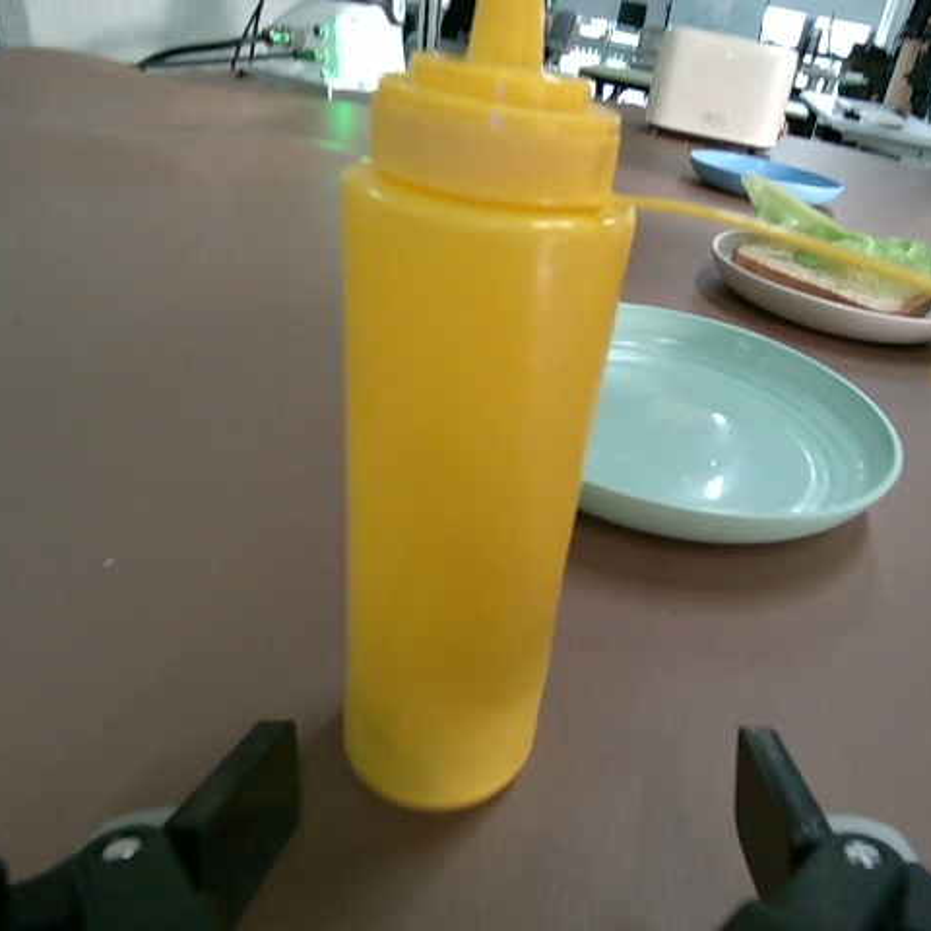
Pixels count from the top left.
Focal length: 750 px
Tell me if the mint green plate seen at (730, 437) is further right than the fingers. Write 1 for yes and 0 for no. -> 1
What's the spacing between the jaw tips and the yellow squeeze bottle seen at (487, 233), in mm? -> 110 mm
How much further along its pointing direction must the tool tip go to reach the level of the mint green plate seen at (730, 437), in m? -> 0.187 m
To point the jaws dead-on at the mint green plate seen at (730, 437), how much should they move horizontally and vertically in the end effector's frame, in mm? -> right 85 mm, up 53 mm
